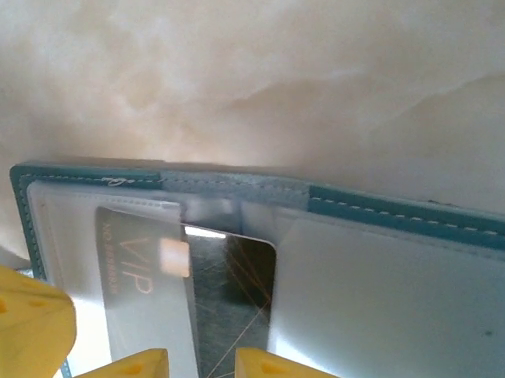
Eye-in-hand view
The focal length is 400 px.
Since the card seen at (230, 294) won't move, the frosted sleeve seen at (65, 234) must go to the right in the image to meet it.
best vertical move in the frame to get away from the frosted sleeve seen at (65, 234): down
In image terms, the vertical direction the frosted sleeve seen at (65, 234) must move to reach the card seen at (230, 294) is down.
